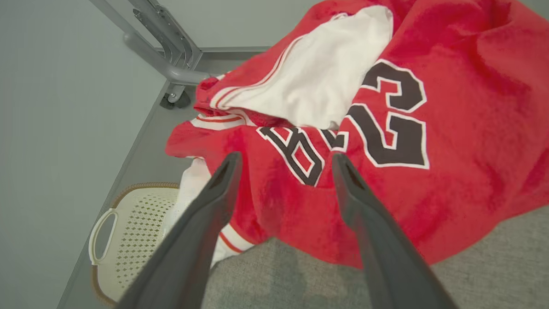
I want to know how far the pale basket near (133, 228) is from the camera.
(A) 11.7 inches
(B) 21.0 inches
(B)
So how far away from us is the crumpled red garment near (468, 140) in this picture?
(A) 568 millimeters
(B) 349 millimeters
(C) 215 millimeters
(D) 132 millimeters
(D)
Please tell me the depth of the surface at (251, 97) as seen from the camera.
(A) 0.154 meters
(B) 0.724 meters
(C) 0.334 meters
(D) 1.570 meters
(A)
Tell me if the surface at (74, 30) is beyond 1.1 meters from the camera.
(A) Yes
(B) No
(B)
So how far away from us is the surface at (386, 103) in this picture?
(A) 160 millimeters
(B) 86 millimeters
(A)
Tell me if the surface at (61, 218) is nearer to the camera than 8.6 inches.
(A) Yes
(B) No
(B)
